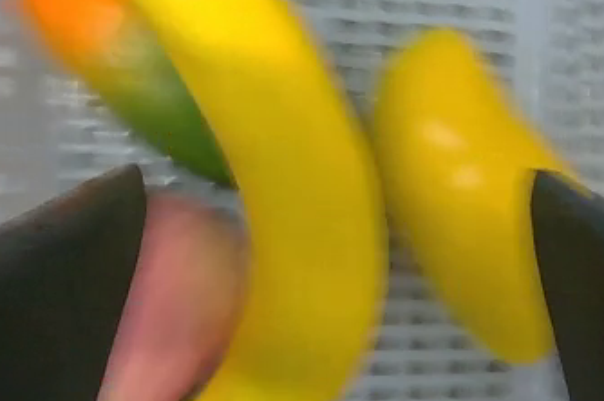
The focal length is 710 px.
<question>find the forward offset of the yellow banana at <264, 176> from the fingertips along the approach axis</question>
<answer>2.8 cm</answer>
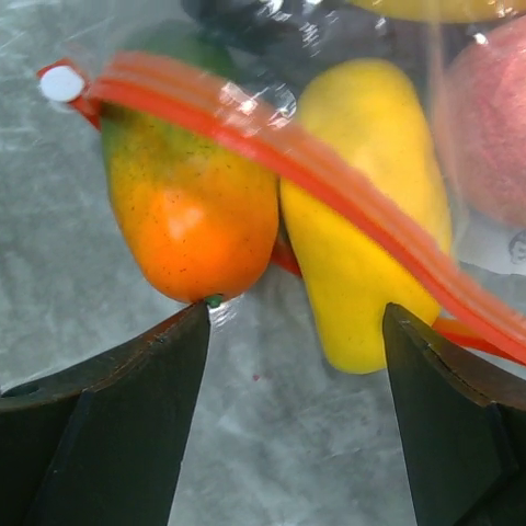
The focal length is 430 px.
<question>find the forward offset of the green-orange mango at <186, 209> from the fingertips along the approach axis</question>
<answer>1.7 cm</answer>
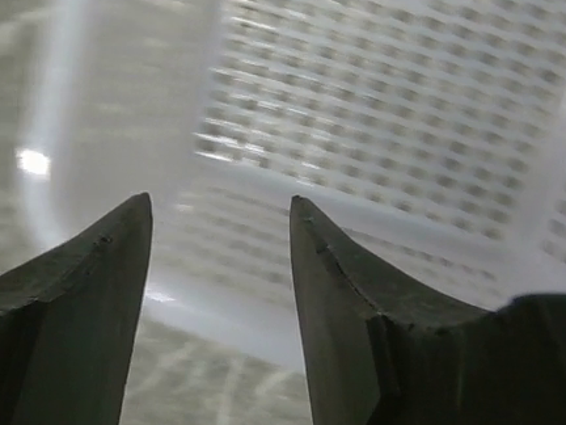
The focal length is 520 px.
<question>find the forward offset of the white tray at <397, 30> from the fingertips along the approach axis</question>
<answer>14.1 cm</answer>
